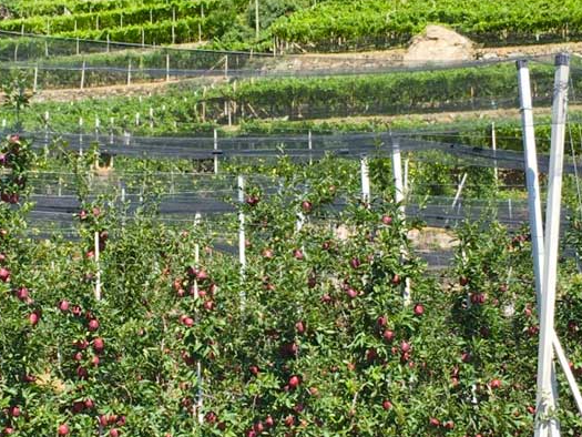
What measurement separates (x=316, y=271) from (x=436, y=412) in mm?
1708

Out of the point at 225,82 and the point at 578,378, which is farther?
the point at 225,82

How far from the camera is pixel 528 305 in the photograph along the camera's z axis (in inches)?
429

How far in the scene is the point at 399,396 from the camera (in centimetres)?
970

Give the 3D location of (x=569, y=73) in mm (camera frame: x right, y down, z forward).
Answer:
(2540, -1321, 9974)

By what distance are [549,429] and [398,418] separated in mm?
1400

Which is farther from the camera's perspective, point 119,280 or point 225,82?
point 225,82

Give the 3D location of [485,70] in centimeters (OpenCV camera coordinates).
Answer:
(216, -165, 1215)

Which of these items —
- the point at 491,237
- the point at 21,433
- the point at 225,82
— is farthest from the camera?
the point at 225,82

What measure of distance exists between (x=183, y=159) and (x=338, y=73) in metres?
3.15

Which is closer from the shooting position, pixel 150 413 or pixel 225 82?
pixel 150 413

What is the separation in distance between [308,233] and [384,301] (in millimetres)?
1041

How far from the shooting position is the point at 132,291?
10131mm

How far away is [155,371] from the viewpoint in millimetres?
10072

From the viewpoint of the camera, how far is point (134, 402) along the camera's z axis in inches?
387

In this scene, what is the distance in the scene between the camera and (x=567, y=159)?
13.0 metres

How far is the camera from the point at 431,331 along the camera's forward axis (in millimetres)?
10810

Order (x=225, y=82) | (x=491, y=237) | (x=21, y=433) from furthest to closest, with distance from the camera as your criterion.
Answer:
(x=225, y=82), (x=491, y=237), (x=21, y=433)

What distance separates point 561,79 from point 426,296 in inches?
99.7

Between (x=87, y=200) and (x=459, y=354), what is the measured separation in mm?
3961

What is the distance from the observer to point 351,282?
9.97 metres

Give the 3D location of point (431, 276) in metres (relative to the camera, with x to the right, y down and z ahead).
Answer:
(1.50, 0.62, 11.53)

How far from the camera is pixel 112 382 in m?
9.66
